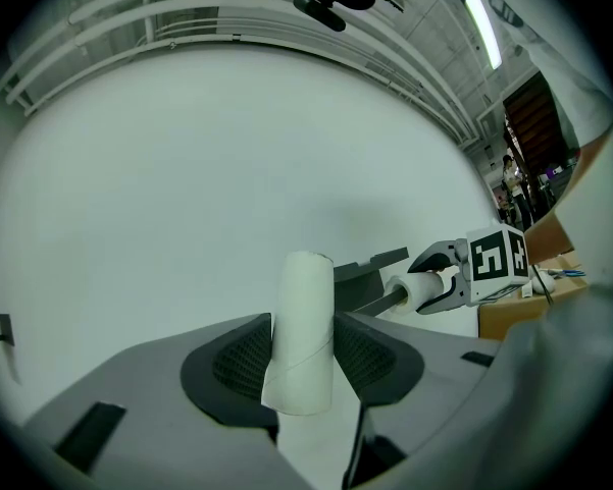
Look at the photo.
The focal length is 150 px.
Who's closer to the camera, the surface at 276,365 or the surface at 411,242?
surface at 276,365
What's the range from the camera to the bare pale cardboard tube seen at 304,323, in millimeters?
104
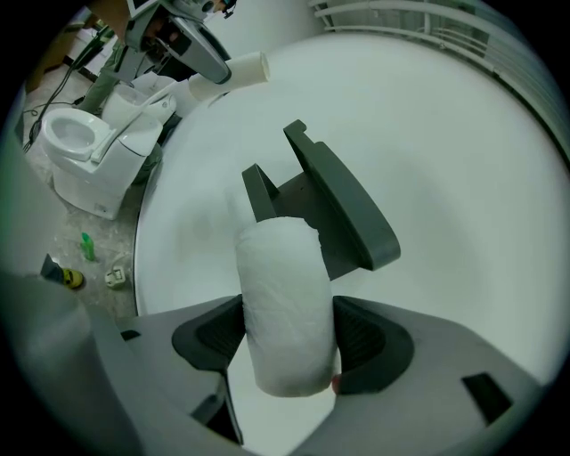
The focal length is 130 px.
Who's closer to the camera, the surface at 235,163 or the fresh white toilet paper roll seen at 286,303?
fresh white toilet paper roll seen at 286,303
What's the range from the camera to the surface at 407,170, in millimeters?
155
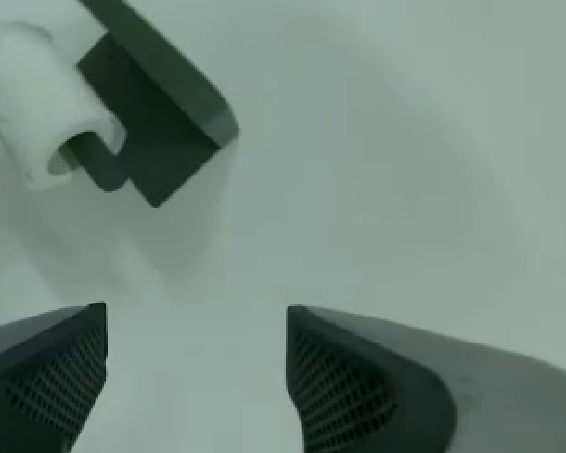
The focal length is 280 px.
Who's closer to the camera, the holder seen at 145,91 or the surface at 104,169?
surface at 104,169
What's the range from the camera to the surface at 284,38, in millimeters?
213
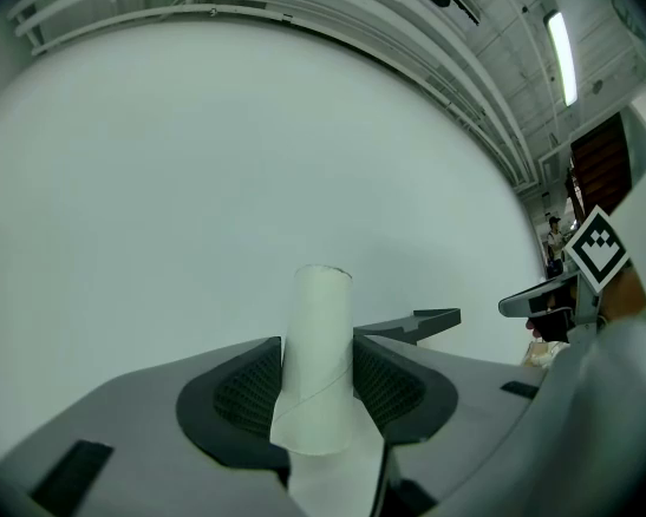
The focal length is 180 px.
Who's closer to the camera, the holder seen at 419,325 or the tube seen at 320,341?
tube
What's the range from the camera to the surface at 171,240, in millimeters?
193
